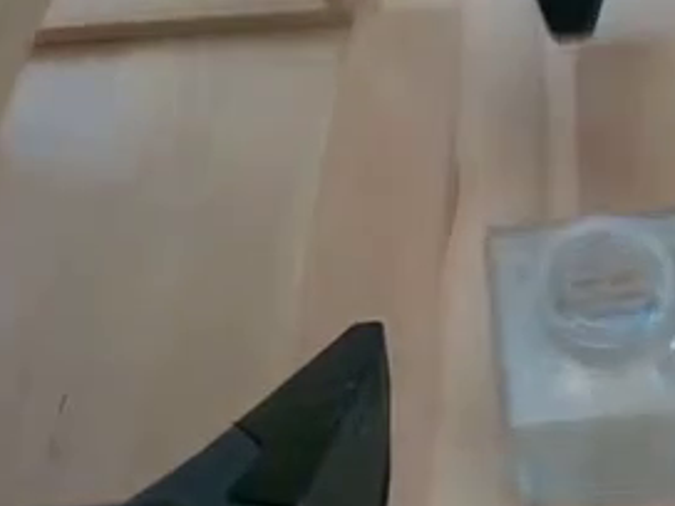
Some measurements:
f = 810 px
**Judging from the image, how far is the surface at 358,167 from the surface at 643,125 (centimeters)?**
10.6

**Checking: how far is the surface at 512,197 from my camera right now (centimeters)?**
27.8

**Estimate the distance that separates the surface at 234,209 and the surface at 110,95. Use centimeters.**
8.8

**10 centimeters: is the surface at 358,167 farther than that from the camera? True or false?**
true

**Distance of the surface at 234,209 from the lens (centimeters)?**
30.8

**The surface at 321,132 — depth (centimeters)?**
31.5

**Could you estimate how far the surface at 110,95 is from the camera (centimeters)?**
35.5

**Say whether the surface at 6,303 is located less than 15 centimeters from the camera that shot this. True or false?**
false

